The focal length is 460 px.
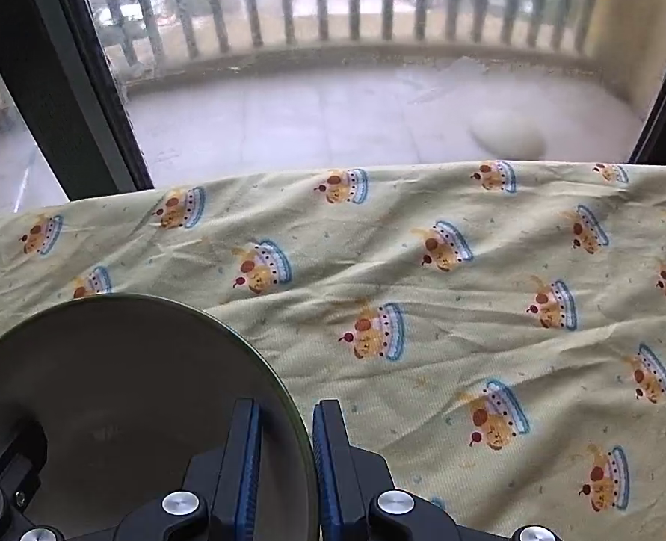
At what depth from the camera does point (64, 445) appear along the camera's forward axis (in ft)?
0.413

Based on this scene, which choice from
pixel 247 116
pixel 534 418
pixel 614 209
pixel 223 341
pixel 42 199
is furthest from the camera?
pixel 42 199

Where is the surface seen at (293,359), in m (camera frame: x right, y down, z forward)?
(-0.021, 0.048, 0.245)

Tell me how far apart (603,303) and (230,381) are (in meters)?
0.253

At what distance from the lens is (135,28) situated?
0.392 m

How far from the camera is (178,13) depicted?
38.9cm

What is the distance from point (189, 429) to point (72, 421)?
4.1cm

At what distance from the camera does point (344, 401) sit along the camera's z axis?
0.232 m

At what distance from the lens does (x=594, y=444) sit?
21.5 cm

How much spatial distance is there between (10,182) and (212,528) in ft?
6.206

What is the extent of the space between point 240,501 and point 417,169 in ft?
0.948

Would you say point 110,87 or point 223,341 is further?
point 110,87

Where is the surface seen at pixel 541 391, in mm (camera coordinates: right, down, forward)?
(118, 65, 233)

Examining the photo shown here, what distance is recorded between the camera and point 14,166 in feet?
4.942

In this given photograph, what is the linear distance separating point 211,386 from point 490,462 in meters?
0.157

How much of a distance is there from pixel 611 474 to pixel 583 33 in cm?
48.3

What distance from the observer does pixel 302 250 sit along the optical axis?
287 mm

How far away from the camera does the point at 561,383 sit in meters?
0.235

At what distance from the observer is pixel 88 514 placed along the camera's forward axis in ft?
0.407

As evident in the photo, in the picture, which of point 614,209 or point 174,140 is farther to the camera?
point 174,140

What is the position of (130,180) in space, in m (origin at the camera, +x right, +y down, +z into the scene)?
(-0.243, -0.113, 0.515)

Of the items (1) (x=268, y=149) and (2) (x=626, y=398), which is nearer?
(2) (x=626, y=398)

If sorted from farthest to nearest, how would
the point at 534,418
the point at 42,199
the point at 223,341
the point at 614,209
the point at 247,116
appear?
the point at 42,199
the point at 247,116
the point at 614,209
the point at 534,418
the point at 223,341
